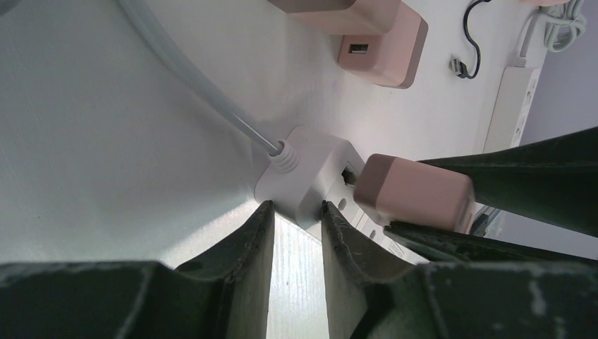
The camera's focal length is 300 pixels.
Prompt: Can you tell me if the pink adapter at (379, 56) is right or left of the white power strip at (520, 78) in this shot?
Response: left

Prompt: Would carrying the pink adapter to the white power strip move it farther from the camera or closer to the camera?
Response: farther

